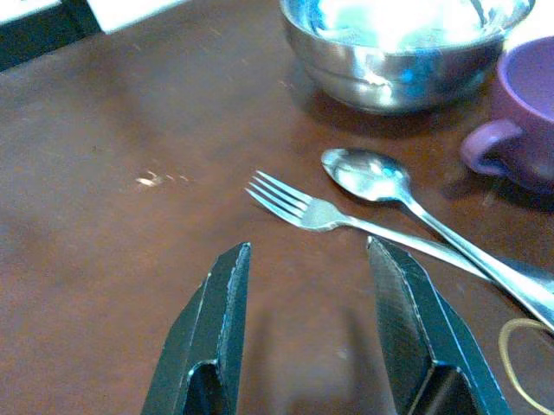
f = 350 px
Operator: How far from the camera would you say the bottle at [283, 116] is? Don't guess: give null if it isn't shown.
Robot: null
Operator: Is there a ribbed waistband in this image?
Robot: No.
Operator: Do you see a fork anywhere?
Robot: Yes.
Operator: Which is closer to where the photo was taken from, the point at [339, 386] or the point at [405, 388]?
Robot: The point at [405, 388].
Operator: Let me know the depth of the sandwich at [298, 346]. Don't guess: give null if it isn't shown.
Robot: null
